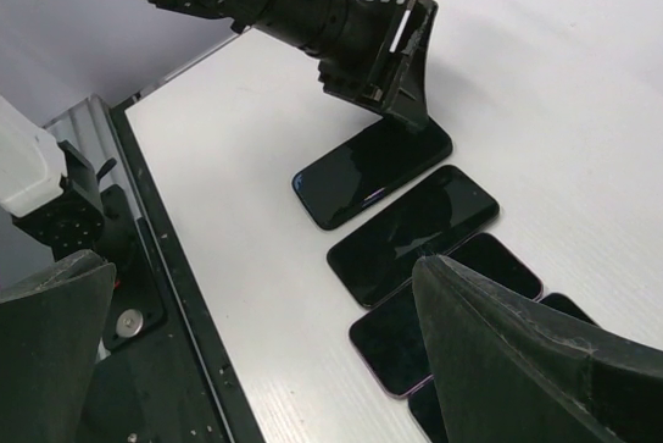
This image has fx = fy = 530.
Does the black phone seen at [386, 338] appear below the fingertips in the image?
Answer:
yes
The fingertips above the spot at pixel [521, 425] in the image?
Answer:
yes
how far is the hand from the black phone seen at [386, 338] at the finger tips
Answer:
11.9 inches
